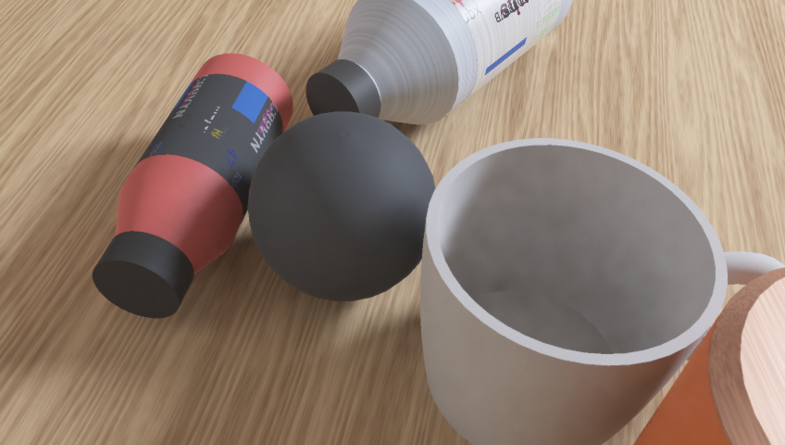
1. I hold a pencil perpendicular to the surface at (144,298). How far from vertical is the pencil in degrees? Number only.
90
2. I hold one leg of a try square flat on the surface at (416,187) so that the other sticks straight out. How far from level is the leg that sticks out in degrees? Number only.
40
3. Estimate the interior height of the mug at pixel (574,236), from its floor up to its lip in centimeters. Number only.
7
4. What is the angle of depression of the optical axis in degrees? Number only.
47
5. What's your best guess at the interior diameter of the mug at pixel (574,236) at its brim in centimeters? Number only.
8
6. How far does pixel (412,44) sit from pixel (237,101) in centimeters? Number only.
7
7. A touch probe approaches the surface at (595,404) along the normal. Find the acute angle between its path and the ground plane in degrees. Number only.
3
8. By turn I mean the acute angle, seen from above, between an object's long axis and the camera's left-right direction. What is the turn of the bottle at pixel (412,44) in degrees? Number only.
51
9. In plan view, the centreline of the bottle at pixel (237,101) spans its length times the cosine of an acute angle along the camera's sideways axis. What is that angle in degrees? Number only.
79
